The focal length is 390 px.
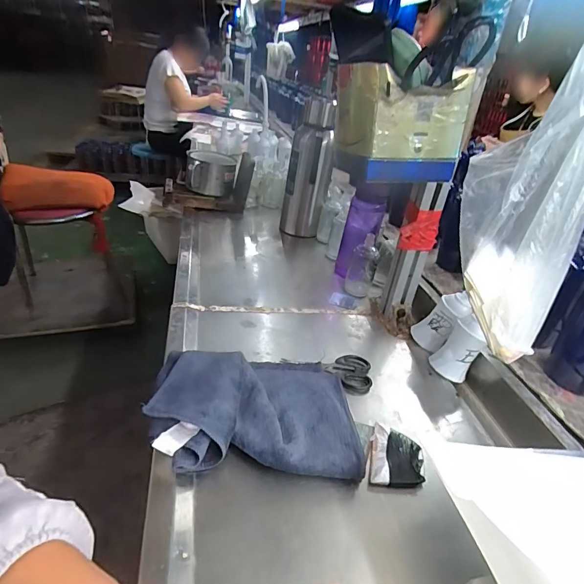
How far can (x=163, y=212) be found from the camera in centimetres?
192.7

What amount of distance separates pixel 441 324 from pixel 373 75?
38.8 cm

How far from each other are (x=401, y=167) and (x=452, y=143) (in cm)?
7.7

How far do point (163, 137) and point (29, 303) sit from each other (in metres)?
1.405

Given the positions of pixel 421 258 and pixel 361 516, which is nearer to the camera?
pixel 361 516

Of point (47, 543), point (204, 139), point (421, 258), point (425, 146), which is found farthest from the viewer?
point (204, 139)

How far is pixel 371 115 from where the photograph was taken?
0.494 metres

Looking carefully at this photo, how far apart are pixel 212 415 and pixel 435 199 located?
0.454m

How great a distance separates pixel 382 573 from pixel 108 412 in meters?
1.018

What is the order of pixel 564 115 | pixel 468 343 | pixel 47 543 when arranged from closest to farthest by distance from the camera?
pixel 47 543, pixel 564 115, pixel 468 343

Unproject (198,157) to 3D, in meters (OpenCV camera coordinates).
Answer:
(-0.248, -0.358, 1.042)

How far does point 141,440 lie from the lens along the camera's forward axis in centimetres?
102.6

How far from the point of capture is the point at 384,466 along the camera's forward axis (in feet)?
1.442

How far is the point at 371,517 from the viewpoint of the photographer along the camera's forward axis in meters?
0.396

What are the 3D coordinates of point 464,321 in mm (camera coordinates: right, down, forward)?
(266, 45, 601)

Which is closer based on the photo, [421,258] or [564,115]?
[564,115]

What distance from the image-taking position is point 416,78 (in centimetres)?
46.9

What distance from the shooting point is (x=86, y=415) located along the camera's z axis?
1.153 metres

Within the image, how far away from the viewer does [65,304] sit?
5.157 ft

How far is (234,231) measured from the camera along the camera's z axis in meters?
0.963

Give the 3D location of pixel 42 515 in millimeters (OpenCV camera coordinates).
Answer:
(-169, 152, 266)

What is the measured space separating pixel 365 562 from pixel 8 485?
0.301 metres

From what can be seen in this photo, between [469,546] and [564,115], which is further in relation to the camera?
[469,546]
